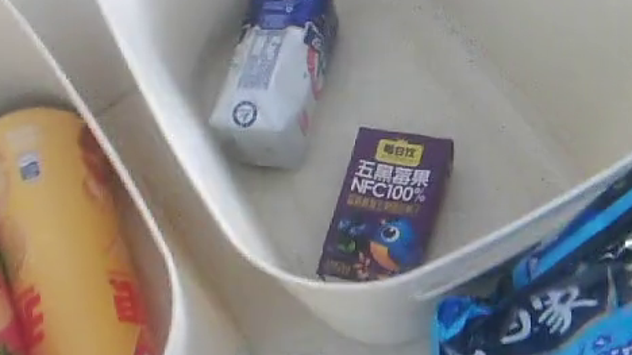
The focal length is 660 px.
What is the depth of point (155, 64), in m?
0.346
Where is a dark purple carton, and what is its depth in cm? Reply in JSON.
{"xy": [384, 220], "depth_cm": 34.5}
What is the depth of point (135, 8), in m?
0.328
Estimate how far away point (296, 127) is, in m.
0.377
